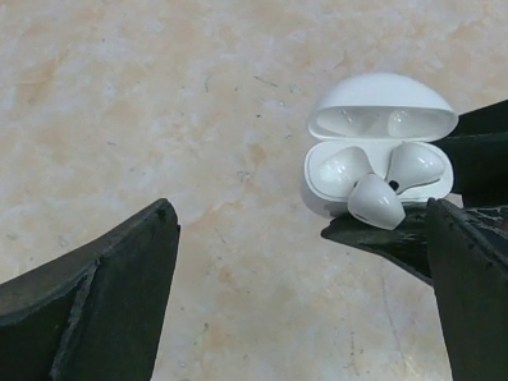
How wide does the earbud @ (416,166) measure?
~16 mm
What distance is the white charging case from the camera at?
~149 mm
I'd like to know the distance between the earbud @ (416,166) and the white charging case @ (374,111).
~21 mm
